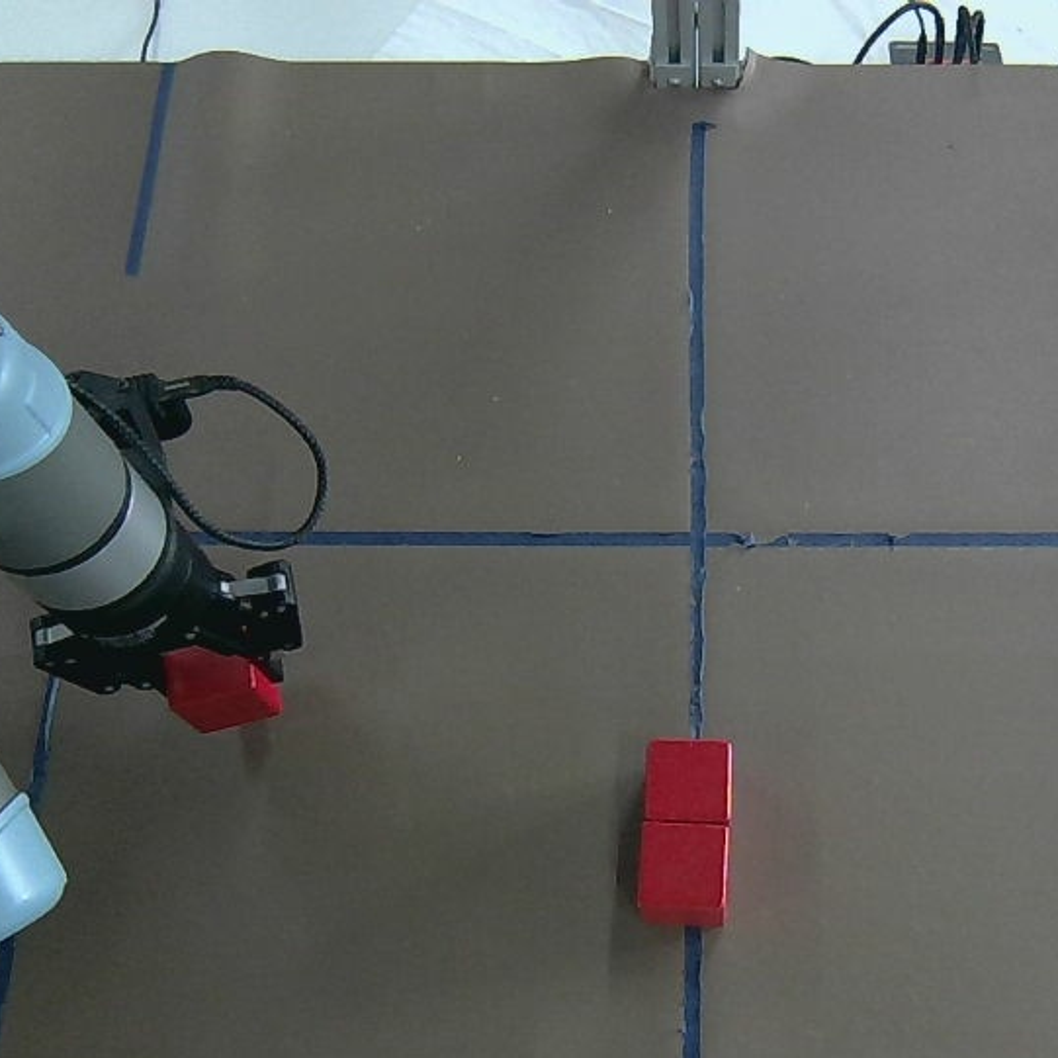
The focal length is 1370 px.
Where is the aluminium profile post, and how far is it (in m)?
(695, 44), 0.992 m
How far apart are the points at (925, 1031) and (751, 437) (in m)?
0.408
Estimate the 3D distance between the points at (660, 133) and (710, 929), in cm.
59.7
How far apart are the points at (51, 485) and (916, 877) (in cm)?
50.7
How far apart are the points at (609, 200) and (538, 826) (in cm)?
46.9
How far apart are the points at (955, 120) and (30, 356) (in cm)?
72.7
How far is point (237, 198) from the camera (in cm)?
98.6
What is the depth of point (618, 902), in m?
0.813
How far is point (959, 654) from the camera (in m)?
0.871
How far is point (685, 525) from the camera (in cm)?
90.0
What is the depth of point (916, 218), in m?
0.990
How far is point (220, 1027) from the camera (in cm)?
78.8
